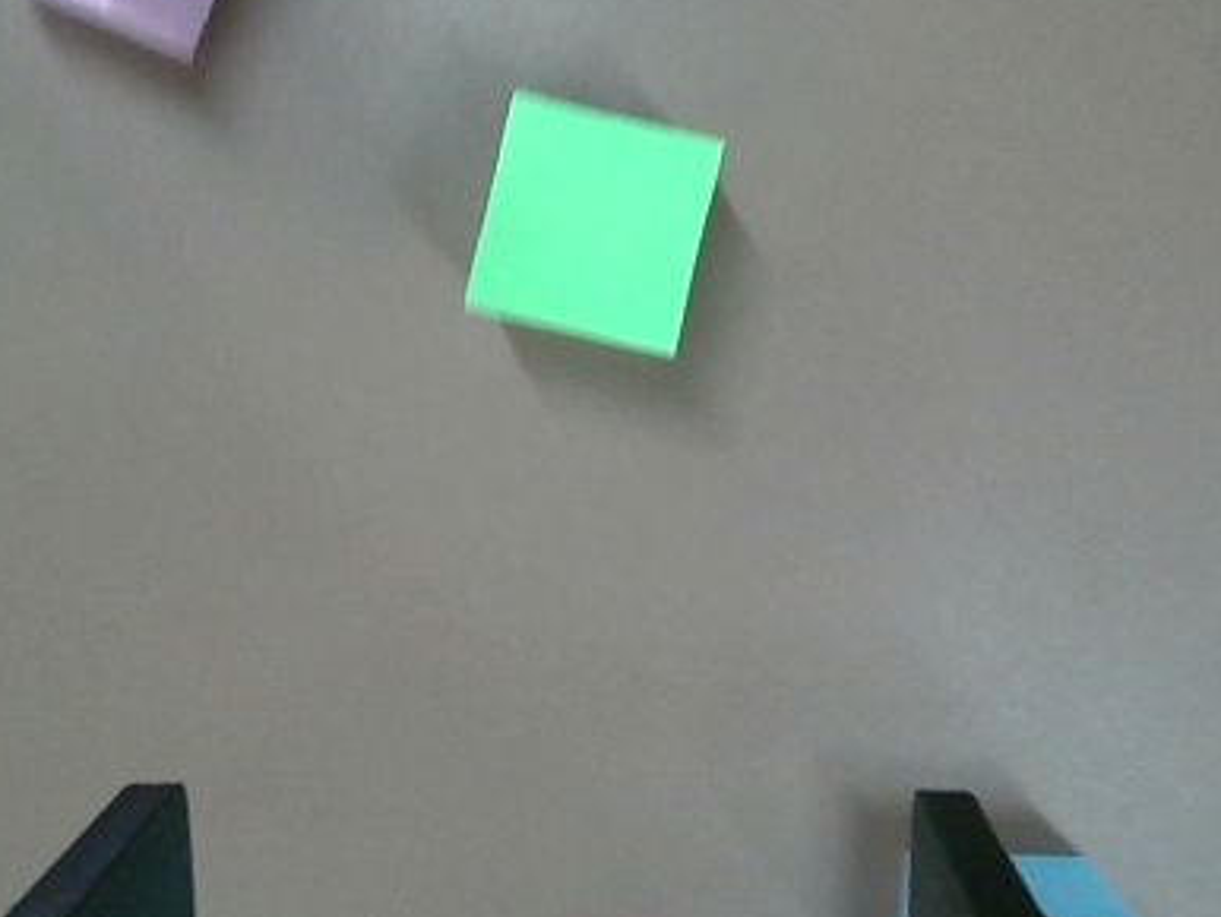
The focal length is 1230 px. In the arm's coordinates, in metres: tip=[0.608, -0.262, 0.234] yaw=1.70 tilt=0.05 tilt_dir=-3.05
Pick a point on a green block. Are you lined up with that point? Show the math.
Green block: at (599, 194)
Spot straight below the gripper: (596, 559)
Error right in the image: about 0.006 m
Error up in the image: about 0.112 m
Image right, in the arm's axes = (cos(yaw), sin(yaw)) = (cos(1.70), sin(1.70)) = (-0.129, 0.992)
Image up, in the arm's axes = (-sin(yaw), cos(yaw)) = (-0.992, -0.129)
Move = error right * image right + error up * image up = 0.006 * (-0.129, 0.992) + 0.112 * (-0.992, -0.129) = (-0.112, -0.008) m
Goal = tip + move = (0.608, -0.262) + (-0.112, -0.008) = (0.496, -0.270) m
Distance to move = sqrt((-0.112)^2 + (-0.008)^2) = 0.112 m
Lined up (within 0.02 m)? 0.112 >= 0.02, so no
